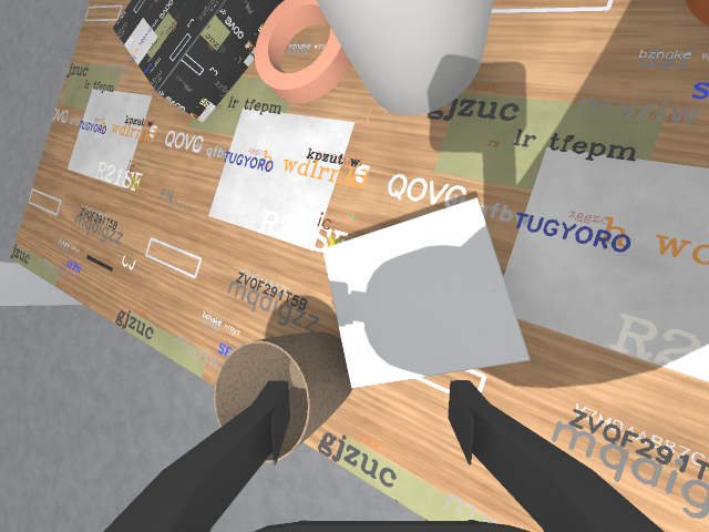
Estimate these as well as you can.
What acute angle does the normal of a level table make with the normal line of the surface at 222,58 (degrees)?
roughly 90°

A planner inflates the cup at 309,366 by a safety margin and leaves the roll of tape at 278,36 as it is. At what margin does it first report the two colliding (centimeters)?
roughly 24.8 centimetres

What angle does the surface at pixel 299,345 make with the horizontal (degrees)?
roughly 89°

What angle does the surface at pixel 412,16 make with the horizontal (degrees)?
roughly 89°

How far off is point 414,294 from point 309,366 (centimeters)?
roughly 9.3 centimetres

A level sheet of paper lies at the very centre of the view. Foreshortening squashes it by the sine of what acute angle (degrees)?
roughly 68°

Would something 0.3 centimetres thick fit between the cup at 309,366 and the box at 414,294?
yes

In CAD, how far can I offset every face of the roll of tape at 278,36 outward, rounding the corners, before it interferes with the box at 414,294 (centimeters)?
roughly 17.5 centimetres

